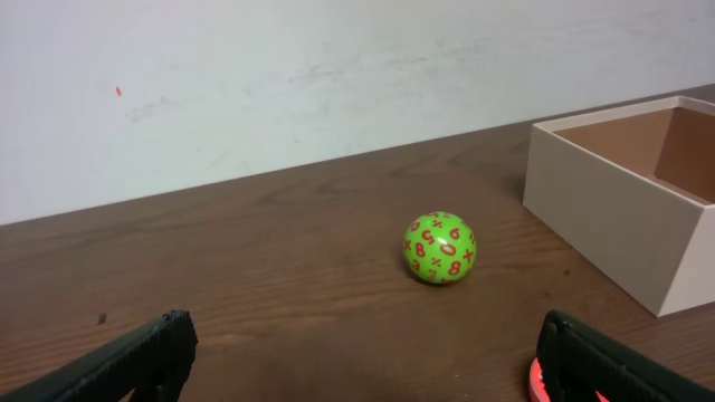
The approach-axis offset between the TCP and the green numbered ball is 19.0 centimetres.
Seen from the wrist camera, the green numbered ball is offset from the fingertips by 6.9 centimetres right.
